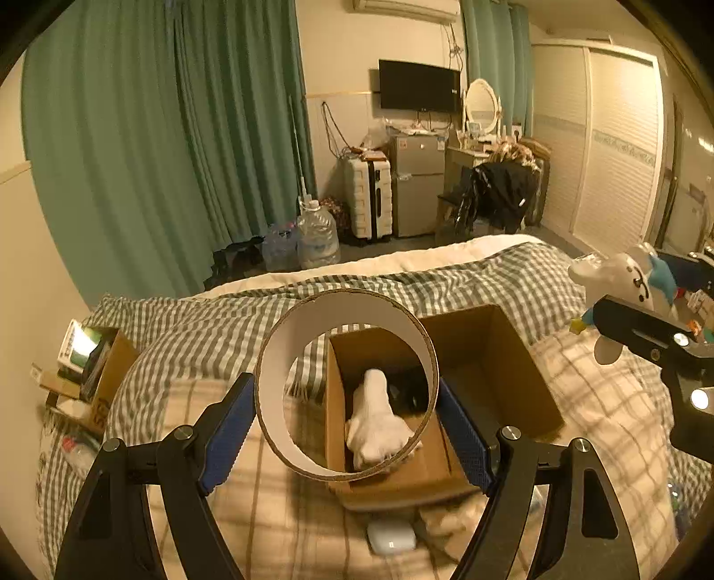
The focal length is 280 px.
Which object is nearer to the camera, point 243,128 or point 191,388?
point 191,388

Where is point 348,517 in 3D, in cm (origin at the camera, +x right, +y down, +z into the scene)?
(0.2, 21.9, 22.2)

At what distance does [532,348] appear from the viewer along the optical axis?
1.070 ft

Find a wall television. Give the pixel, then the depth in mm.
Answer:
[418,85], 1585 mm

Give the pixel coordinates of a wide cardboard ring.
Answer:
(346, 388)

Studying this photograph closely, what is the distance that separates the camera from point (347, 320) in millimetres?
137

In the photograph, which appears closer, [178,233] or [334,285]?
[334,285]

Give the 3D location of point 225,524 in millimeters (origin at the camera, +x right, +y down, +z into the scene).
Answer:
(-112, 203, 175)

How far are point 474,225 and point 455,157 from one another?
931mm

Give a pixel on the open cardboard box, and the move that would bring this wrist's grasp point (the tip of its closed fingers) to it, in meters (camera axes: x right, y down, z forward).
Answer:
(491, 379), offset (0.198, 0.067, 0.198)

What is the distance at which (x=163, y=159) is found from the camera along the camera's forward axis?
1172 millimetres

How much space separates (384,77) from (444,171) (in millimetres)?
893

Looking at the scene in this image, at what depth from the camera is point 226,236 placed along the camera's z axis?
209.0 centimetres

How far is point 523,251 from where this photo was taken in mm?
453

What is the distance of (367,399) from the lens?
0.303 meters

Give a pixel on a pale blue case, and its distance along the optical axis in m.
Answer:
[392,538], 0.199 m

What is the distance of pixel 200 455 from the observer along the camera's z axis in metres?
0.061

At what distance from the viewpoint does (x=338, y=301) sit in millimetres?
127

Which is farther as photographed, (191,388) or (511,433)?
(191,388)

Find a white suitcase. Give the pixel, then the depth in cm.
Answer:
[368, 196], 175.4 cm

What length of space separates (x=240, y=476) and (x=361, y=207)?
5.906 feet

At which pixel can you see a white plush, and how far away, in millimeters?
(377,424), 272 millimeters

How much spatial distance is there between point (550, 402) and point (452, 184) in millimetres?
2131
